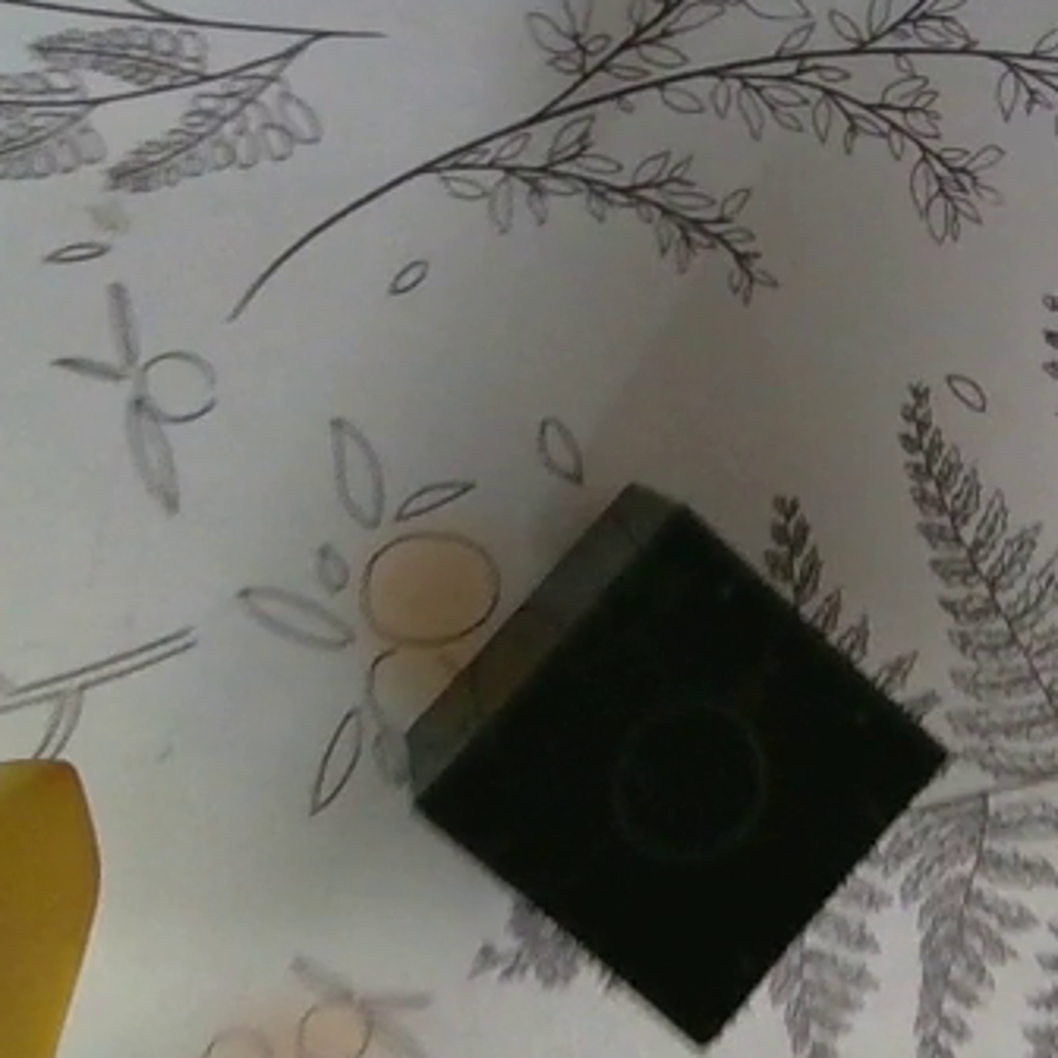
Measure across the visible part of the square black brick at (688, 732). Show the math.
Physical size ~ 3.1 cm
Edges: (541, 909), (794, 607)
Apparent size = sqrt((794 - 541)**2 + (909 - 607)**2) = 394 px
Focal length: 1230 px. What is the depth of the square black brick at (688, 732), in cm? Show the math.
Depth = focal length * physical size / apparent size = 1230 * 3.1 / 394 = 9.7 cm
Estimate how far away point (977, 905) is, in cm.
12.7
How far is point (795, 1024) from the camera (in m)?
0.124
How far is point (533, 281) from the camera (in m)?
0.119
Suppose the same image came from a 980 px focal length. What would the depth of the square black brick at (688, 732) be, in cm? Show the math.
Depth = focal length * physical size / apparent size = 980 * 3.1 / 394 = 7.7 cm
